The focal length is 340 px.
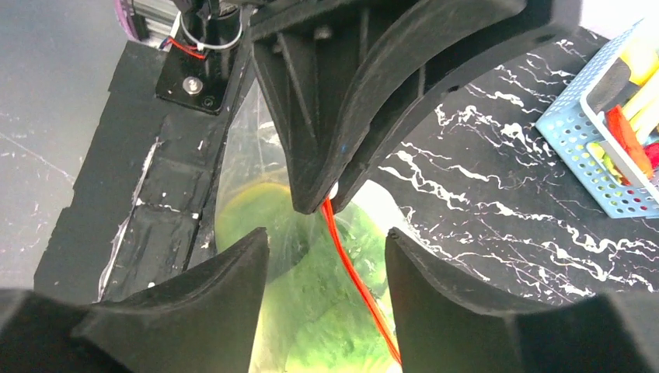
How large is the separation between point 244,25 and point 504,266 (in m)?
0.442

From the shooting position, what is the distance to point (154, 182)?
34.2cm

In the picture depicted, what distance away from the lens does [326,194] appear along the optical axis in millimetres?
148

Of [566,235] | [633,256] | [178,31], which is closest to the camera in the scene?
[178,31]

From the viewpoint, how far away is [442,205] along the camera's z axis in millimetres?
434

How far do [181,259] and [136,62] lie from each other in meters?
0.218

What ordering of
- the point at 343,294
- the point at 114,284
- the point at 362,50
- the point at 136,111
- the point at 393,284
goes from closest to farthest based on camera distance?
the point at 362,50
the point at 393,284
the point at 343,294
the point at 114,284
the point at 136,111

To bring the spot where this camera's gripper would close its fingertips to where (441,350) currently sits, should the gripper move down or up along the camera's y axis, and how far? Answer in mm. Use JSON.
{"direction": "down", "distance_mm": 17}

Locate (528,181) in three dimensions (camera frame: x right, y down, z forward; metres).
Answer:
(0.287, -0.012, 0.486)

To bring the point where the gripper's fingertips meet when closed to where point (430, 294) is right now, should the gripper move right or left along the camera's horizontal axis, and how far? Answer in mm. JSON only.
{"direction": "right", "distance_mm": 27}

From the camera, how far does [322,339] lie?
16.7cm

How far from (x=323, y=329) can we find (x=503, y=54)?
140 millimetres

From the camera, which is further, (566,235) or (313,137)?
(566,235)

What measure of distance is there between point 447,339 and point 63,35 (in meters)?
0.451

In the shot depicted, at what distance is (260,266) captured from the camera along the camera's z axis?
12.9 centimetres

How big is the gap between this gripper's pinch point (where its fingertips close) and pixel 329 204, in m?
0.015

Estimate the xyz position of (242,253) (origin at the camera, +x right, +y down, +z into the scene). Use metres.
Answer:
(-0.028, 0.020, 0.108)

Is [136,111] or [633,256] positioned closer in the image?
[136,111]

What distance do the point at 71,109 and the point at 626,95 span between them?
75.5 centimetres

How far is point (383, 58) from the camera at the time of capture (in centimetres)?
8.8

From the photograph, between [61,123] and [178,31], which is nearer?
[61,123]

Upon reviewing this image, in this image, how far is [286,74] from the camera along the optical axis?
5.53 inches

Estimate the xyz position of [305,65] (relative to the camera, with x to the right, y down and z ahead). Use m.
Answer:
(-0.009, -0.046, 0.125)

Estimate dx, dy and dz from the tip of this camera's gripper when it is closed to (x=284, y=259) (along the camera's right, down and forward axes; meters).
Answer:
(-0.022, 0.017, 0.026)

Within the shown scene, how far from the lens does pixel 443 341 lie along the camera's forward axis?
0.243ft

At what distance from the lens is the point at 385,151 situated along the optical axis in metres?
0.140
